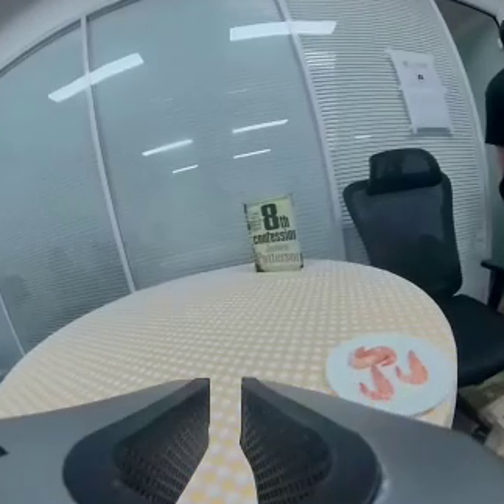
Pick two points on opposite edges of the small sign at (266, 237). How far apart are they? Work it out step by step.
Actual size ~ 16.2 cm
Edge pixels: (250, 240), (296, 232)
Size in the image = sqrt((296 - 250)**2 + (240 - 232)**2) = 47 px
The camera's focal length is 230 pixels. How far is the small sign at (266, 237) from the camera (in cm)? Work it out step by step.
Distance = focal length * actual size / size in the image = 230 * 16.2 / 47 = 79.3 cm
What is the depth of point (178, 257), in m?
1.16
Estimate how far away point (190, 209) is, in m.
1.11
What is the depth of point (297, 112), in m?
0.98
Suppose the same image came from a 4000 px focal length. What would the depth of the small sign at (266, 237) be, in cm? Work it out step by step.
Distance = focal length * actual size / size in the image = 4000 * 16.2 / 47 = 1378.7 cm
